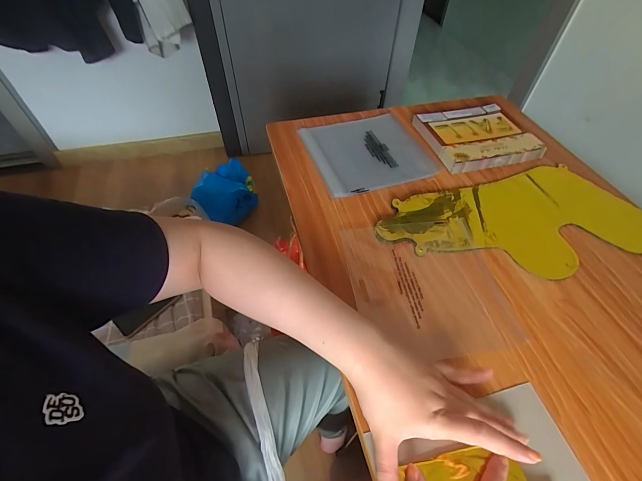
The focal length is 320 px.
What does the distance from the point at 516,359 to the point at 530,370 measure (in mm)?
16

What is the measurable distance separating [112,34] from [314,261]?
1351mm

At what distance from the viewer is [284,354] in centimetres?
55.8

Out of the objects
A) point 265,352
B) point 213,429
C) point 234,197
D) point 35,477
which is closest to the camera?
point 35,477

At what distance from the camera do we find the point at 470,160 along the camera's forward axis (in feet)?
1.797

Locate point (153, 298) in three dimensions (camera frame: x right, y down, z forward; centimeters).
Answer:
(-15.8, 5.6, 30.9)

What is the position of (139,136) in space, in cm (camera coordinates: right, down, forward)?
(-94.7, -53.9, 172.8)

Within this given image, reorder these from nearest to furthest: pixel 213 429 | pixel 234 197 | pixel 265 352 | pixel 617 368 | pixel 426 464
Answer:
pixel 426 464 < pixel 617 368 < pixel 213 429 < pixel 265 352 < pixel 234 197

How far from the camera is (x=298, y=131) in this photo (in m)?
0.612

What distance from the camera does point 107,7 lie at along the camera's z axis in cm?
117.8

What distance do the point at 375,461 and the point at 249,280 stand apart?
21.2cm

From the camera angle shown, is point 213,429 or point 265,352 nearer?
point 213,429

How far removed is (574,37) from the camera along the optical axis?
2.275 feet

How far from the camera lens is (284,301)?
0.334 m

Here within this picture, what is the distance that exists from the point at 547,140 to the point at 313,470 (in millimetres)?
1006

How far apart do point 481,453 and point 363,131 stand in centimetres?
54.3

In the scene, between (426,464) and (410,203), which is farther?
(410,203)

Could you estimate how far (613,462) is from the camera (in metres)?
0.288

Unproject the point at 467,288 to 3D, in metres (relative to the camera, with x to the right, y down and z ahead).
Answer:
(0.193, 0.064, 0.412)

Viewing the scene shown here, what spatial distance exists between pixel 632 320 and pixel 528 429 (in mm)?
217

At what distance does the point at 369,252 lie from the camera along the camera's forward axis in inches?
17.20

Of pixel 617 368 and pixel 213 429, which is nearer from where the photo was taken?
pixel 617 368

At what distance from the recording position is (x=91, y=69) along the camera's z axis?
4.738 ft
